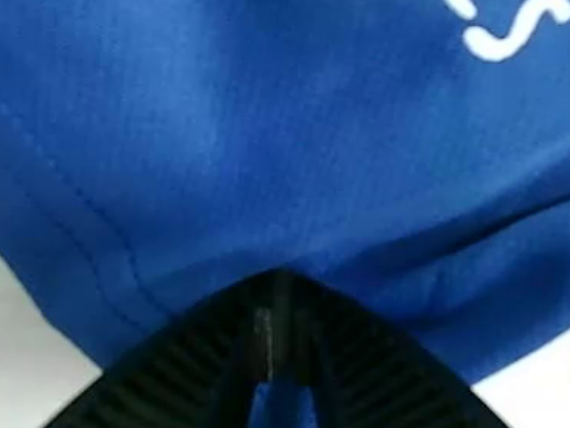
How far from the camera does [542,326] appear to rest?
12.5cm

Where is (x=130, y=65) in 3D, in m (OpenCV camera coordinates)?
(-0.023, -0.022, 0.103)

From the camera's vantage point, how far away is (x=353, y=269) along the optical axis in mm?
125

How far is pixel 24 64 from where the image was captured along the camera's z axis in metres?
0.102

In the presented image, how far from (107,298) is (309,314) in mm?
33

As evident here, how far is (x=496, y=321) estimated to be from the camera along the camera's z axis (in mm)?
126

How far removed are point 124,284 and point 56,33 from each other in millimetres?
41

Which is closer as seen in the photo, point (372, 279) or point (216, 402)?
point (216, 402)

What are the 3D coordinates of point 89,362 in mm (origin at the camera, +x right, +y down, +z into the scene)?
(-32, 24, 118)

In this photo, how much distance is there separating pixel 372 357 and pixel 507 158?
4.2 centimetres

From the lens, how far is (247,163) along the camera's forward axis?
0.369ft

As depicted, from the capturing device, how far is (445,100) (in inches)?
4.51

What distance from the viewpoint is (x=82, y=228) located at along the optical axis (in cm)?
11.2

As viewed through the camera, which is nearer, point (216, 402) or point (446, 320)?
point (216, 402)

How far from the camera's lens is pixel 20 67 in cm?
10.2

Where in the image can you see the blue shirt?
(211, 48)

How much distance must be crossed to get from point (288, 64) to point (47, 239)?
4.7 cm
